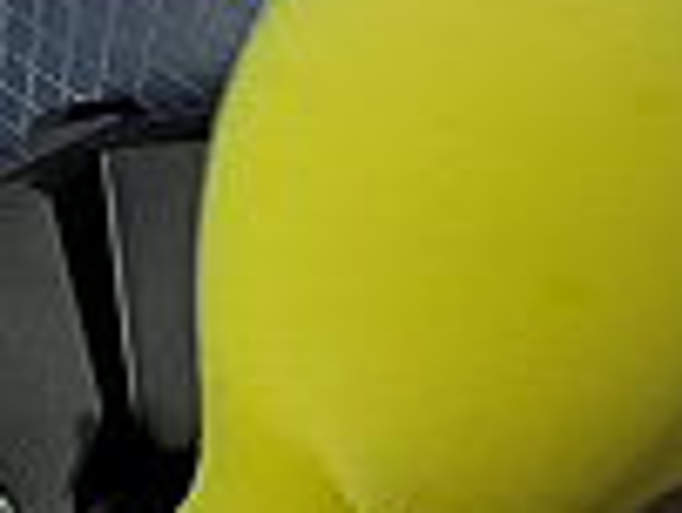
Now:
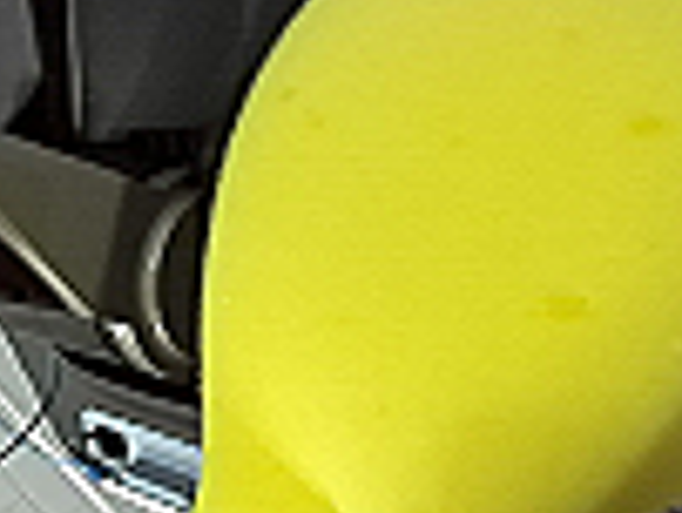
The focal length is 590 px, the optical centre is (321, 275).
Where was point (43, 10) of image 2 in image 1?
[102, 373]
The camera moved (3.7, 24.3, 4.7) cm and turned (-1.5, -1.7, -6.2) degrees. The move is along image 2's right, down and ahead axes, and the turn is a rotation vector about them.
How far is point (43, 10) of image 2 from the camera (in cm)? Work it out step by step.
In image 1: (102, 373)
Lens distortion: small
Without the rotation = (102, 373) rotated by (1.5, 1.7, 6.2) degrees = (114, 333)
Parallax in y = 333 − 10 = 323 px
Pixels from centre = 333 − 275 = 58 px
Depth = (focal length × move down − pixels from centre × move ahead) / parallax = (590 × 24.3 − 58 × 4.7) / 323 = (14337 − 272.6) / 323 = 14064.4 / 323 = 43.5 cm
